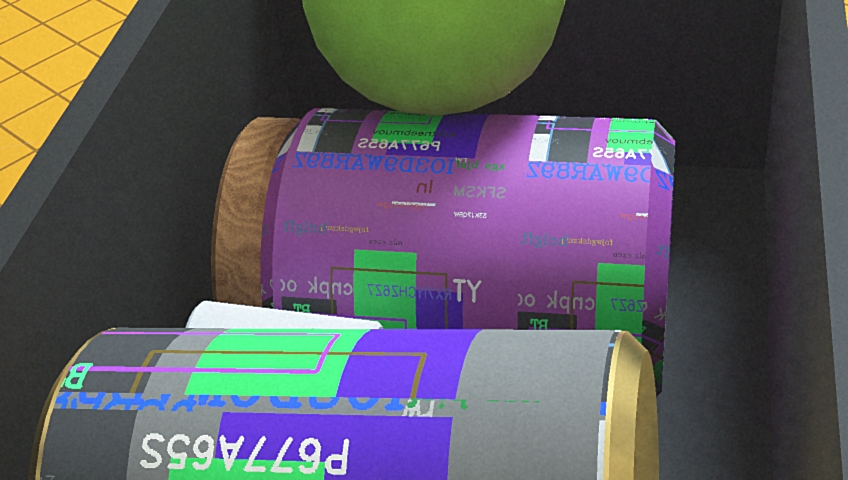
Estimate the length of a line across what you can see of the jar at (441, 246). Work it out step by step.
Physical span ≈ 12.8 cm
Edges: (212, 234), (668, 258)
Span in pixels = √((668 − 212)² + (258 − 234)²) = 457 px
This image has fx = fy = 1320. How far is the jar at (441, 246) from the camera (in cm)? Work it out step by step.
Depth = focal length × physical span ÷ span in pixels = 1320 × 12.8 ÷ 457 = 37.0 cm
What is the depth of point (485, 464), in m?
0.241
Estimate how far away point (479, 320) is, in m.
0.360
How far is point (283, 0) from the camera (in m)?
0.479
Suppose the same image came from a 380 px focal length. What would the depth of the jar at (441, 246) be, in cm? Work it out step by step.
Depth = focal length × physical span ÷ span in pixels = 380 × 12.8 ÷ 457 = 10.6 cm
